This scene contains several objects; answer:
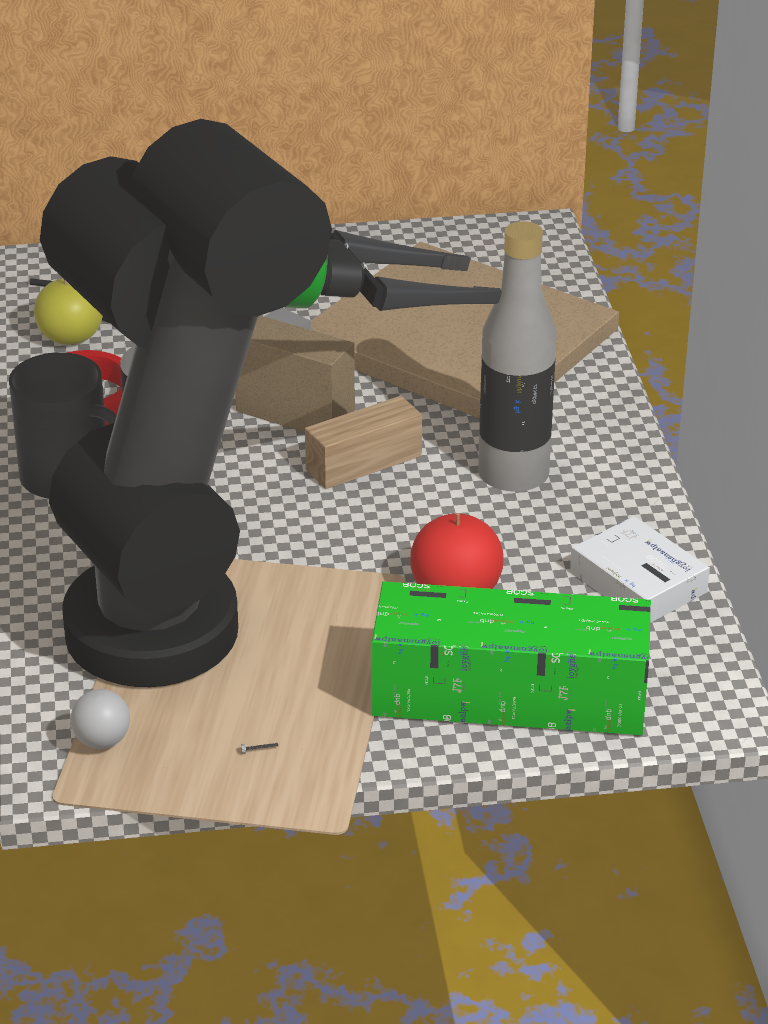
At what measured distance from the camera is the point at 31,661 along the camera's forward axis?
5.915 feet

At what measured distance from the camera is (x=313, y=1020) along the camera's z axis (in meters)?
2.38

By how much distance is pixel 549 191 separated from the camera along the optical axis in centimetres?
235.1

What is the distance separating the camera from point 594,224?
366.3cm

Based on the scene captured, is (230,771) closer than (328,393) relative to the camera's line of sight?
Yes

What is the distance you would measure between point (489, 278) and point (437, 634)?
59.3 cm

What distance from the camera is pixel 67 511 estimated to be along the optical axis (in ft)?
5.74

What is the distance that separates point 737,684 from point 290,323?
571 mm

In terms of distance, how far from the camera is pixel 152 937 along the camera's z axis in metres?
2.46

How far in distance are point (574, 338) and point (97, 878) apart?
0.83 meters

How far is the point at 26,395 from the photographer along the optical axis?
1.98 meters

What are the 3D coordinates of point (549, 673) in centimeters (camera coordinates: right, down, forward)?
(11.9, 11.6, 170.7)

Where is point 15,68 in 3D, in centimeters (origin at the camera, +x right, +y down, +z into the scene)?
(-34.0, -41.0, 219.8)

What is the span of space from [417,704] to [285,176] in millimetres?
399

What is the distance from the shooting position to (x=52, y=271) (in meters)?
2.27

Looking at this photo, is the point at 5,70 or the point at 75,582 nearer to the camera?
the point at 75,582

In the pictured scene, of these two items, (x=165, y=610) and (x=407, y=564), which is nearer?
(x=165, y=610)

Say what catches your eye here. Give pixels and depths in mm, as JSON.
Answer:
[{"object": "bottle", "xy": [518, 370], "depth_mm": 1909}]
